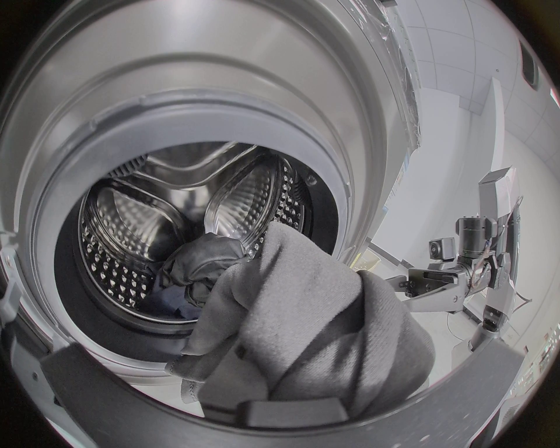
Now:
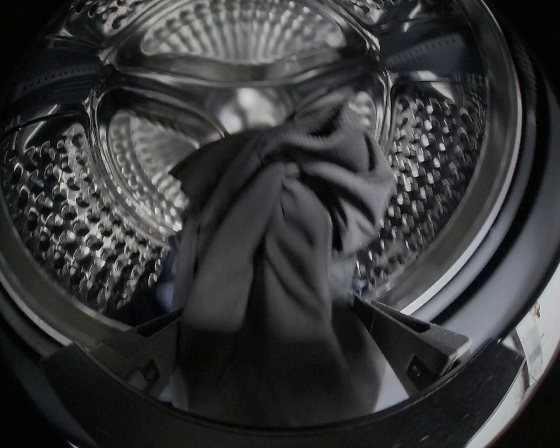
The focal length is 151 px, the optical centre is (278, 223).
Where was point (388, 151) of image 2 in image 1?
[277, 198]
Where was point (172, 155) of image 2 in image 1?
[145, 218]
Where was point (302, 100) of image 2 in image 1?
[216, 187]
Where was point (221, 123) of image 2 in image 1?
[173, 203]
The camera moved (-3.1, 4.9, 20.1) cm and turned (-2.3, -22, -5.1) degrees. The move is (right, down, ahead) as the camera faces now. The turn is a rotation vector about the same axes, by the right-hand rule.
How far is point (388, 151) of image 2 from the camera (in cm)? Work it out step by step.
Match in image 1: (277, 198)
Lens distortion: too large to triangulate
Depth: about 23.7 cm
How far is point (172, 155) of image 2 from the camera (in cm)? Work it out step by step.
Match in image 1: (145, 218)
Lens distortion: too large to triangulate
Depth: about 17.6 cm
